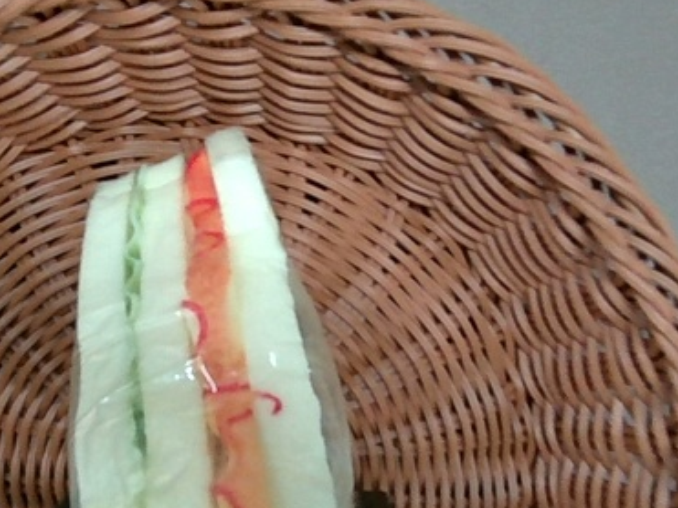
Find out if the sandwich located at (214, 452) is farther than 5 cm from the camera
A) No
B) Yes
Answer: B
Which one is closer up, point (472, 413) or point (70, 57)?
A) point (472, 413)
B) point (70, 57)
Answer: B
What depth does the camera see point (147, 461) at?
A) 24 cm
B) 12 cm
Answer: B
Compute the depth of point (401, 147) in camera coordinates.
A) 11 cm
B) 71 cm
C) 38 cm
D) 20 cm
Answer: D
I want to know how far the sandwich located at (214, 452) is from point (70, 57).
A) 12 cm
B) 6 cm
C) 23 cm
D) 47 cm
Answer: A
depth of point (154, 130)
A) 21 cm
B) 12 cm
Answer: A
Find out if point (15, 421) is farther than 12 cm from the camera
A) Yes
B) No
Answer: A
